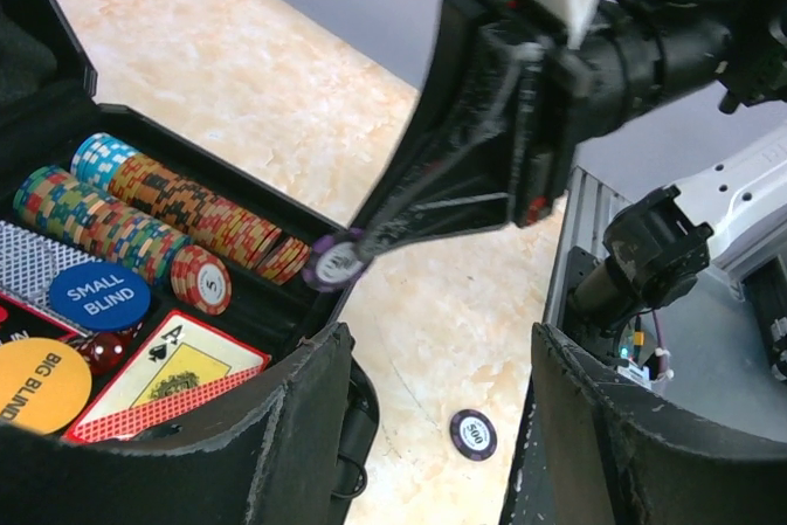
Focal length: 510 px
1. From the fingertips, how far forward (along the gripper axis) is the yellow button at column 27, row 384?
30 mm
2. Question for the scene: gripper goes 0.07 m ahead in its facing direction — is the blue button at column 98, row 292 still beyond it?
yes
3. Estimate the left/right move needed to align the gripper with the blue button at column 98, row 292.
left by 194 mm
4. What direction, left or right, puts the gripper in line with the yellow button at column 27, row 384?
left
